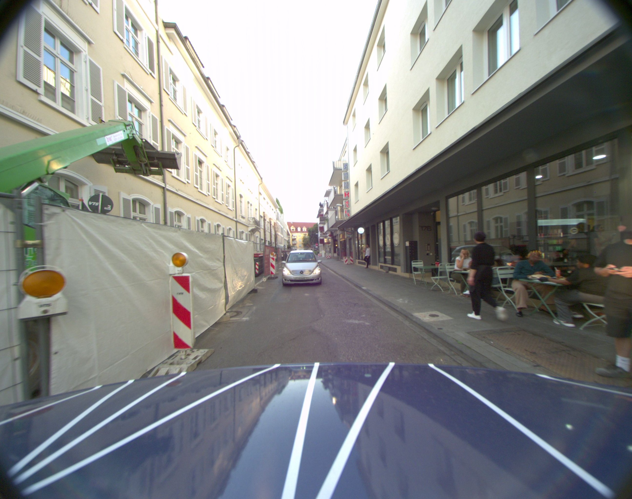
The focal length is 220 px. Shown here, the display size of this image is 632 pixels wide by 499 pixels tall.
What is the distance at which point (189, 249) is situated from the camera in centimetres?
358

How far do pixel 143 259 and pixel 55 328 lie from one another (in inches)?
43.0

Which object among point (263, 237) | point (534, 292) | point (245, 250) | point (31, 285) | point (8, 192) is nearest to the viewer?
point (31, 285)

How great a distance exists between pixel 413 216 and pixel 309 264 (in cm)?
561

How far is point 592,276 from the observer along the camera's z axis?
7.93 ft

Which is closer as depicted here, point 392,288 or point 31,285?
point 31,285

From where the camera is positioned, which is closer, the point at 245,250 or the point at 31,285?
the point at 31,285

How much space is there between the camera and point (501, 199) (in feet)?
26.9

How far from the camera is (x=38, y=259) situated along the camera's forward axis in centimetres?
166

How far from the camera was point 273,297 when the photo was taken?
811cm

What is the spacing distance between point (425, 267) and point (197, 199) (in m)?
13.9

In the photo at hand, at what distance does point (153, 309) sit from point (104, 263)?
87 cm

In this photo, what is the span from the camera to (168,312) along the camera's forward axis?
290cm

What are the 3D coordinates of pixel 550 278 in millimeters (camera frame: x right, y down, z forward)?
(4501, 517, 4285)

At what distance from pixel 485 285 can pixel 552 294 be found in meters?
1.00

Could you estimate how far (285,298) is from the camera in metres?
7.79

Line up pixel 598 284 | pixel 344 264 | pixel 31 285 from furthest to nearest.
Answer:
pixel 344 264 → pixel 598 284 → pixel 31 285

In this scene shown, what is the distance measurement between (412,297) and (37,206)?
8.54 metres

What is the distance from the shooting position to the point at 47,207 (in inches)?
150

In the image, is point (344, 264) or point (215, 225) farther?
point (344, 264)

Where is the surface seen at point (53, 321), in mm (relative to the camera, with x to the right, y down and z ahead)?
(-2035, 534, 1713)

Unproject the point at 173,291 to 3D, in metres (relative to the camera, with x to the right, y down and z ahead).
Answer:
(-1.87, 0.51, 2.89)

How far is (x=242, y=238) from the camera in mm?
25216
